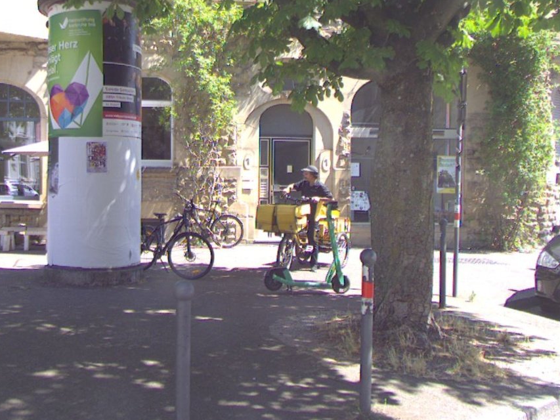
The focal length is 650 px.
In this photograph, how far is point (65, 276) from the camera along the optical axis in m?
8.52

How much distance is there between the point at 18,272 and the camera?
30.5ft

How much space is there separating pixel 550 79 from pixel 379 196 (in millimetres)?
11781

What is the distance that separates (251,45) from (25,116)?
31.6ft

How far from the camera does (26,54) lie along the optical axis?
13.2 metres

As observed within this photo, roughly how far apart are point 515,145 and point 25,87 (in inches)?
424

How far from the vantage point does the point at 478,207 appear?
1600cm

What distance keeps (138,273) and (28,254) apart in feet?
11.0

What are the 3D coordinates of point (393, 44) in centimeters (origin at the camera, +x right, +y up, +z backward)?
(96, 138, -589)

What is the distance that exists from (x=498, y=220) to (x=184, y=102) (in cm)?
762

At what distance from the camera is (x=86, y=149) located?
27.8 feet

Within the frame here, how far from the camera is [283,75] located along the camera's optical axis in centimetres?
632

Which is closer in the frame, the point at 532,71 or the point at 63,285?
the point at 63,285

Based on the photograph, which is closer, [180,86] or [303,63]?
[303,63]

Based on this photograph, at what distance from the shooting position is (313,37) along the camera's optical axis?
5360 mm

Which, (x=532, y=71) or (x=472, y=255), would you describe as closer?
(x=472, y=255)

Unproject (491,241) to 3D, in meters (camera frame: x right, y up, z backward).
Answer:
(4.70, -0.68, -16.06)

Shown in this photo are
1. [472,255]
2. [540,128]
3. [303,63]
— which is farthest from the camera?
[540,128]

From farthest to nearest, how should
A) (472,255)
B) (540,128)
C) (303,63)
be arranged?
(540,128) > (472,255) > (303,63)

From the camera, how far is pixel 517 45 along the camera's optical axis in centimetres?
1603

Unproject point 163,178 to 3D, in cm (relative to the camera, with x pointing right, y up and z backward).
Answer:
(-256, 66, -1409)

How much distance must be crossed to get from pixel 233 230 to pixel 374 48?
926 cm

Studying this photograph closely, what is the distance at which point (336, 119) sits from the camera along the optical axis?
15.1m
